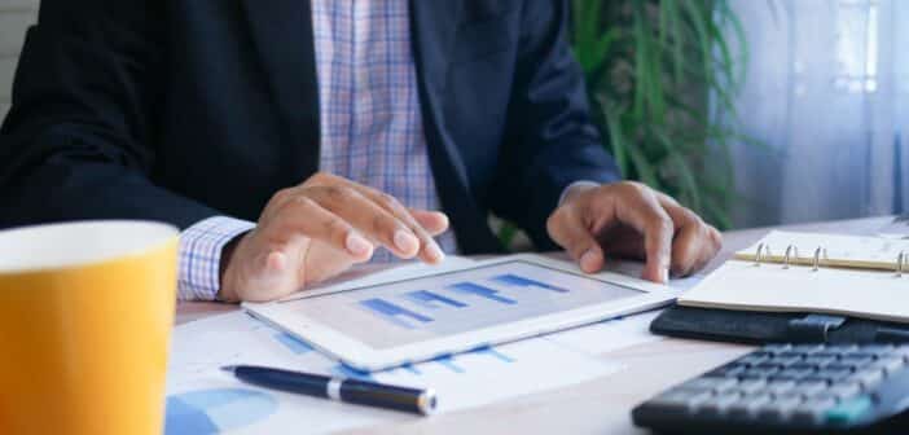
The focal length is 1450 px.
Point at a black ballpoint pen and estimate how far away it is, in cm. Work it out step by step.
Pixel: (338, 389)
Opposite edges: (222, 368), (434, 404)
Size in the image = √((434 - 222)² + (404 - 368)²) = 215 px
True size ≈ 12.2 cm
Distance = focal length · true size / size in the image = 1450 · 12.2 / 215 = 82.3 cm
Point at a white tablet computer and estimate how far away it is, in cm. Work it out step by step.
Pixel: (459, 310)
Opposite edges: (253, 313), (664, 286)
Size in the image = √((664 - 253)² + (313 - 286)²) = 412 px
True size ≈ 28.2 cm
Distance = focal length · true size / size in the image = 1450 · 28.2 / 412 = 99.2 cm
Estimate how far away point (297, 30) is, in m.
1.387
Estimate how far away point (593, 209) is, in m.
1.182
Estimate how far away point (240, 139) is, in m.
1.412
